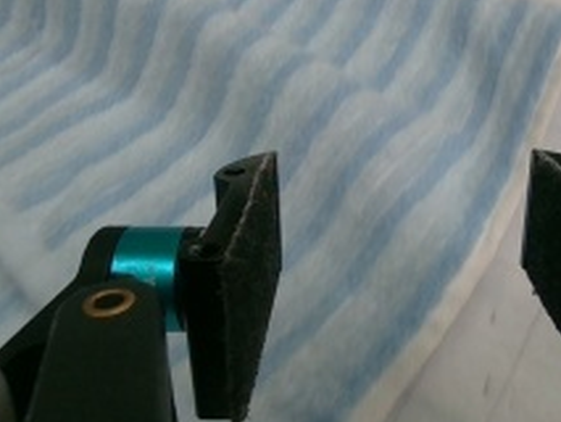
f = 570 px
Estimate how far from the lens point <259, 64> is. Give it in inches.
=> About 8.2 inches.
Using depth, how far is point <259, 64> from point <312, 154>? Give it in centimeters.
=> About 4.3 centimeters.
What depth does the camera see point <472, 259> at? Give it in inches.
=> About 6.4 inches.
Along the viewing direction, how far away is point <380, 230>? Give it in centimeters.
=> About 17.1 centimeters.
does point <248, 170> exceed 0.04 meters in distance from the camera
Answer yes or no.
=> Yes.
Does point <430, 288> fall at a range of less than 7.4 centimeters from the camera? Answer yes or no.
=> No.
